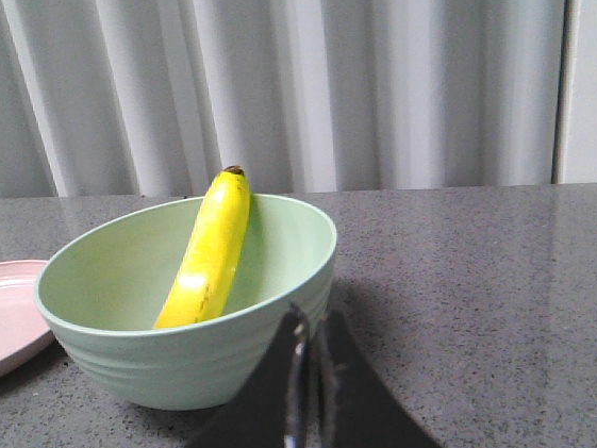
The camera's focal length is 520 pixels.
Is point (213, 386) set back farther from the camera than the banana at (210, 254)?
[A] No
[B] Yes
A
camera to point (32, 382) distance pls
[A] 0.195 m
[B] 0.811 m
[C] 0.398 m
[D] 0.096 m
C
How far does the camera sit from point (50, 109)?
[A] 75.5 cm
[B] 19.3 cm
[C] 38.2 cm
A
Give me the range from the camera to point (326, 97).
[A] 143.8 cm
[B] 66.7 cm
B
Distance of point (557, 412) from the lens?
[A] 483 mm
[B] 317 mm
B
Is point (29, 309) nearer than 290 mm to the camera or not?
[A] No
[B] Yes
A
